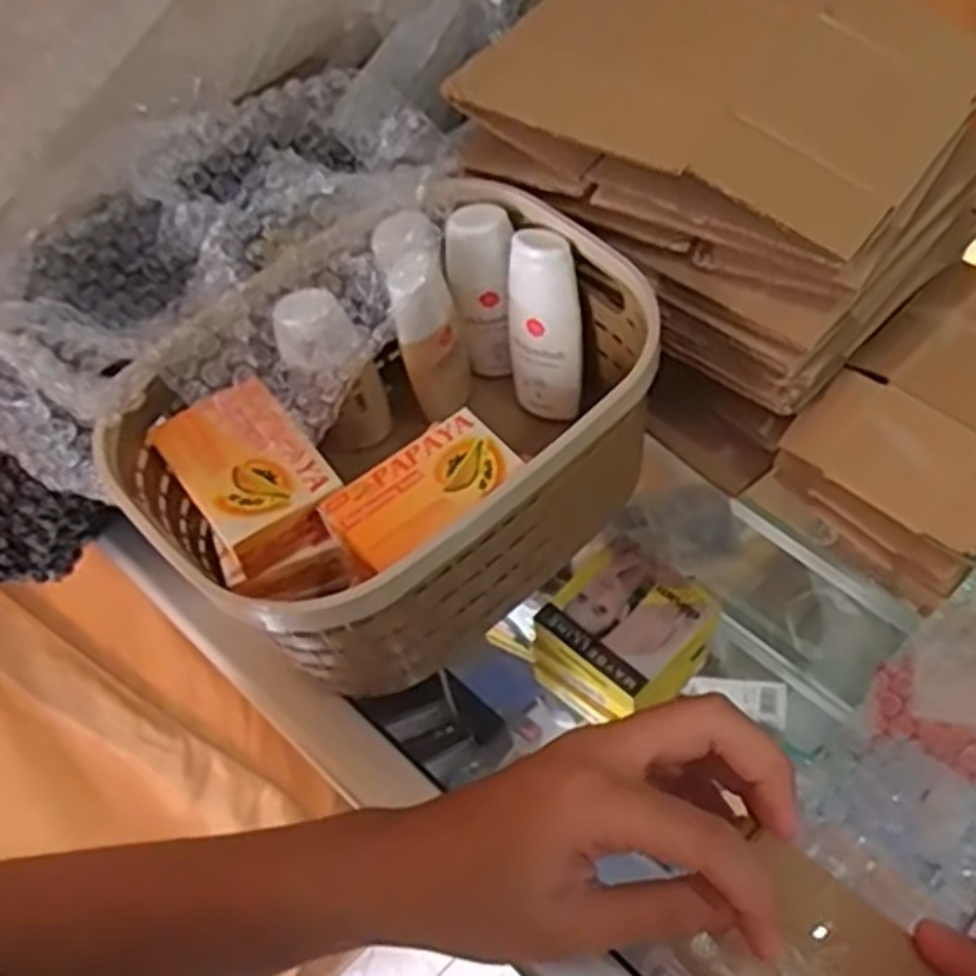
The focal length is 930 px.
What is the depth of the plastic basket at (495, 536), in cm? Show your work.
Edges: (196, 590), (609, 249)
Actual size ≈ 23.8 cm
Size in the image = √((609 − 196)² + (590 − 249)²) = 536 px
Distance from the camera = focal length × actual size / size in the image = 930 × 23.8 / 536 = 41.3 cm
